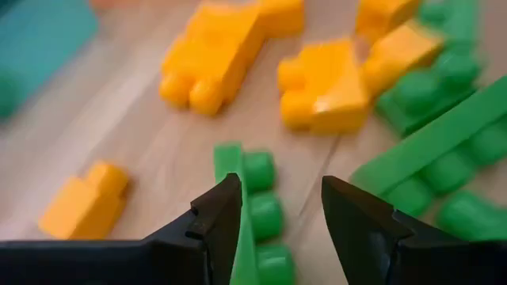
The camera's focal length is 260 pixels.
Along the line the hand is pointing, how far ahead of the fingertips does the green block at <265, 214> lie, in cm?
3.4
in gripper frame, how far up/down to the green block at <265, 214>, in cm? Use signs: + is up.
-3.6
